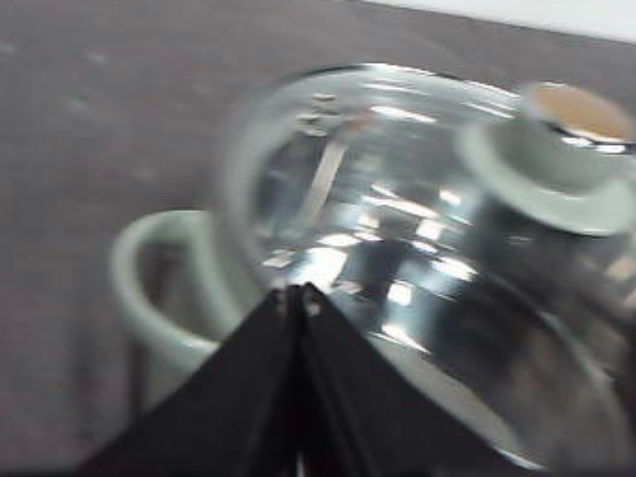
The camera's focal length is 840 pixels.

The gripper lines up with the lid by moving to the right.
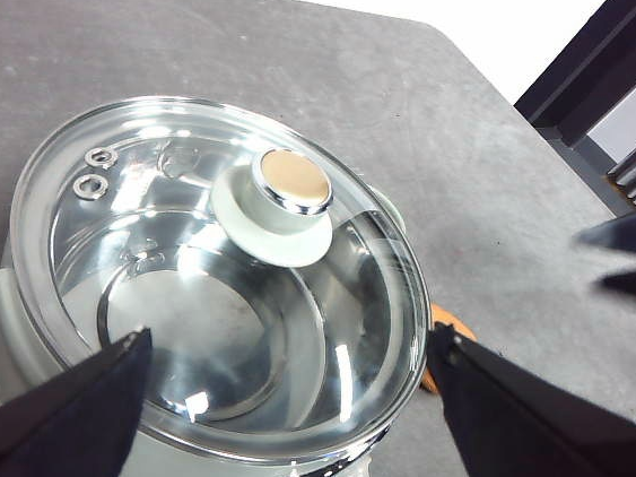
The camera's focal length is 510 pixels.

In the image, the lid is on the left.
